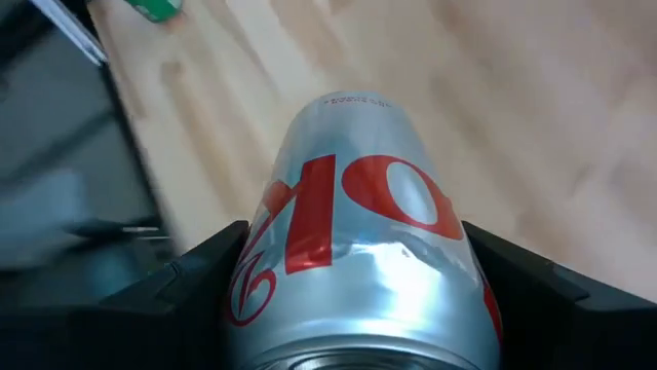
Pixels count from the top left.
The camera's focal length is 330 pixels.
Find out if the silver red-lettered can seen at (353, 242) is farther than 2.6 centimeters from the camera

yes

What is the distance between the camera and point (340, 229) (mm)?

66 millimeters

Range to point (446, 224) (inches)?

3.0 inches

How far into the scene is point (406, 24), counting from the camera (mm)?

347 millimeters

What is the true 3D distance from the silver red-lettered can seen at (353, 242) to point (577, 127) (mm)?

312 millimeters

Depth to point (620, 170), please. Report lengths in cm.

27.0 centimeters

